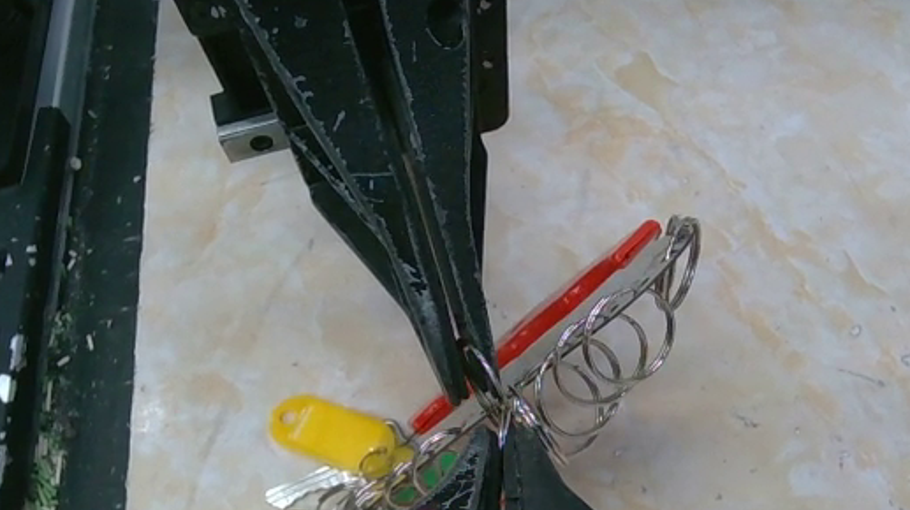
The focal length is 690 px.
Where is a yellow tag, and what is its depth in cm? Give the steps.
Position in the image: (352, 440)
Edge pixels: (331, 464), (349, 411)
Span in the image = √((349 - 331)² + (464 - 411)²) = 56 px
True span ≈ 2.0 cm
Distance = focal length × true span / span in the image = 690 × 2.0 / 56 = 24.6 cm
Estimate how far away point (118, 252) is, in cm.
30.5
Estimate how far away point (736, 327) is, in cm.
28.7
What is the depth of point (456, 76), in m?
0.136
